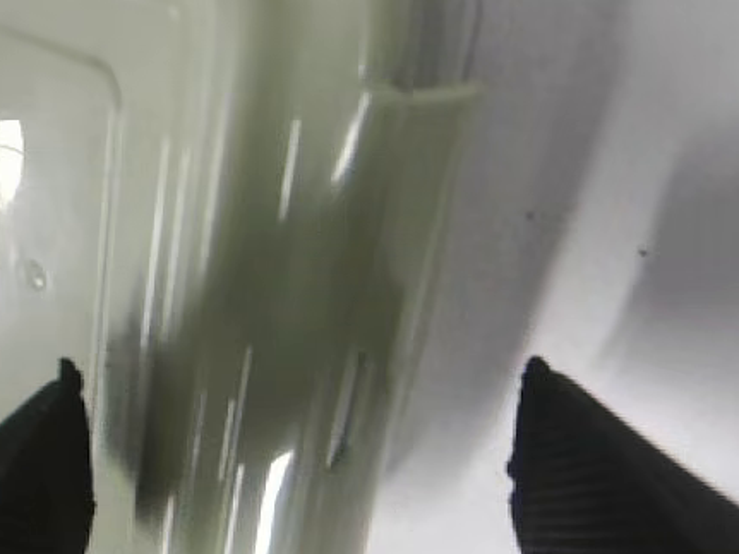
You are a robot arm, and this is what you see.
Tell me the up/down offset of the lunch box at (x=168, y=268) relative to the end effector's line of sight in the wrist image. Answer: up: 1.0 in
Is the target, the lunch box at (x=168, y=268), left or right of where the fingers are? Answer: left
